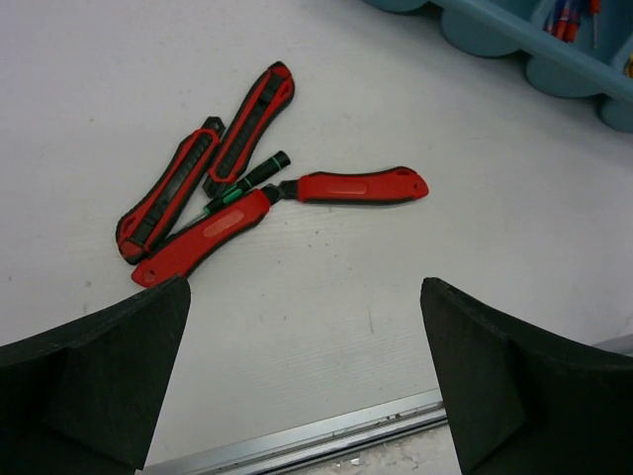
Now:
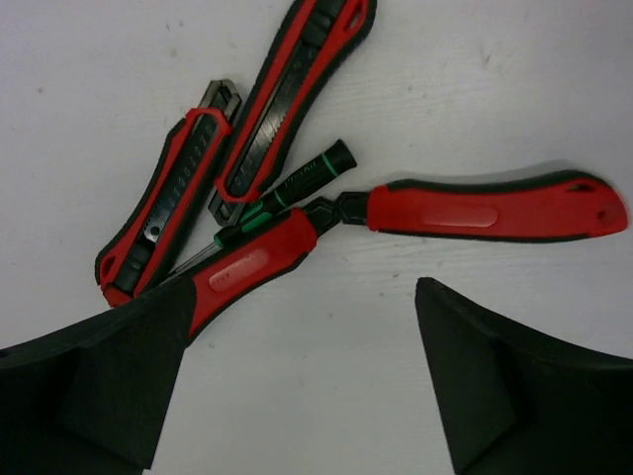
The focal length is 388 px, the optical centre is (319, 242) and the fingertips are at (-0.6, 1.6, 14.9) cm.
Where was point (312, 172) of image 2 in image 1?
[267, 166]
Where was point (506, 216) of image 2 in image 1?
[371, 188]
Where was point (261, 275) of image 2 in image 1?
[237, 226]
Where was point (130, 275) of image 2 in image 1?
[145, 229]
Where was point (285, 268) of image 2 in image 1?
[252, 222]
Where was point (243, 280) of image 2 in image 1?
[225, 230]
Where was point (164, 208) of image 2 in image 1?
[173, 187]
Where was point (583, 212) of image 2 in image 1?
[407, 184]
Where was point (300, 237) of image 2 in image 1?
[260, 203]
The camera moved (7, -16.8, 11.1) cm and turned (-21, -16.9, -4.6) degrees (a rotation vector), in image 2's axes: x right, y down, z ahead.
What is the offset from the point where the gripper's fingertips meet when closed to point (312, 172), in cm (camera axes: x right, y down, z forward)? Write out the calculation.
Same point in image 1: (267, 166)
Lens distortion: small
With the camera's turn undone = (267, 166) rotated by (21, 16.9, 4.6) degrees = (398, -3)
Shift in y = -3 - 172 = -175 px
Pixels from centre = -3 - 242 = -245 px
Depth = (focal length · move down - pixels from centre · move ahead) / shift = (388 · (-16.8) - (-245) · 11.1) / (-175) = (-6518.4 - (-2719.5)) / (-175) = -3798.9 / (-175) = 21.7 cm
Right of the camera = (x - centre x) · depth / focal length = (312 - 319) · 21.7 / 388 = -0.4 cm
Down from the camera = (y - centre y) · depth / focal length = (172 - 242) · 21.7 / 388 = -3.9 cm
Offset = (right, down, depth) - fingertips = (-0.4, -3.9, 21.7) - (-0.6, 1.6, 14.9) = (0.2, -5.5, 6.8) cm
Between the fingers? no
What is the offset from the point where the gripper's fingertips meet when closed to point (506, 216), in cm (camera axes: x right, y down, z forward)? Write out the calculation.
Same point in image 1: (371, 188)
Lens distortion: small
With the camera's turn undone = (371, 188) rotated by (21, 16.9, 4.6) degrees = (526, 23)
Shift in y = 23 - 216 = -193 px
Pixels from centre = 23 - 242 = -219 px
Depth = (focal length · move down - pixels from centre · move ahead) / shift = (388 · (-16.8) - (-219) · 11.1) / (-193) = (-6518.4 - (-2430.9)) / (-193) = -4087.5 / (-193) = 21.2 cm
Right of the camera ≈ 10.4 cm
Down from the camera ≈ -1.5 cm
Offset = (right, down, depth) - fingertips = (10.4, -1.5, 21.2) - (-0.6, 1.6, 14.9) = (11.0, -3.1, 6.3) cm
Between the fingers? no
